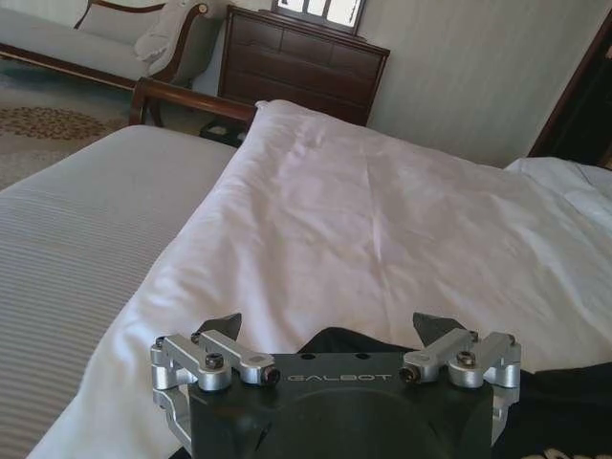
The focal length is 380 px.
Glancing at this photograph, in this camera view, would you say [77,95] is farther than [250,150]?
Yes

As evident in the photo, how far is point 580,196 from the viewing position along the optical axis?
1.248 metres

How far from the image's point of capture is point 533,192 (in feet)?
4.154

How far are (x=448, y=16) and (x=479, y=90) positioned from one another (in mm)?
649

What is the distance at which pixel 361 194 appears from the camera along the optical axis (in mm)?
826

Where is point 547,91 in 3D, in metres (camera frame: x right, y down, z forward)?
(2.023, -1.200, 3.138)

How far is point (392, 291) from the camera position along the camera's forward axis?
0.547 meters

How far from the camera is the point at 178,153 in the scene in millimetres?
1231

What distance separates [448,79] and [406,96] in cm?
36.0

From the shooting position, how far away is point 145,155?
1.168 meters

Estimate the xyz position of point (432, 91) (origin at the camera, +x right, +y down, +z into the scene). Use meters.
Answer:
(1.072, -1.216, 3.194)

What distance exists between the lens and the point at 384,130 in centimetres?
337.7

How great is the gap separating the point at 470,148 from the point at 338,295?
3346mm

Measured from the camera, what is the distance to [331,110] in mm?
2873

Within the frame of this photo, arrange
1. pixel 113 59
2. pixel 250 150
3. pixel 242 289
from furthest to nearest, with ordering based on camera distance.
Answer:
pixel 113 59, pixel 250 150, pixel 242 289

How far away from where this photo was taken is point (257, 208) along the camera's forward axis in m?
0.679

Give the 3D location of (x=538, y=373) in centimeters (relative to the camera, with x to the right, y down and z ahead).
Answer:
(28.5, 17.1, 45.8)

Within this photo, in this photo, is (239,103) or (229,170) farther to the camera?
(239,103)

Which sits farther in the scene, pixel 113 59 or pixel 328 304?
pixel 113 59

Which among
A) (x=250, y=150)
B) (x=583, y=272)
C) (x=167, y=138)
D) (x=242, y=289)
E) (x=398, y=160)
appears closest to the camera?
(x=242, y=289)

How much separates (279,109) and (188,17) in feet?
4.993

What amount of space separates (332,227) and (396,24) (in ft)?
9.509

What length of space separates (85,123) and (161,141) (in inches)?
59.47
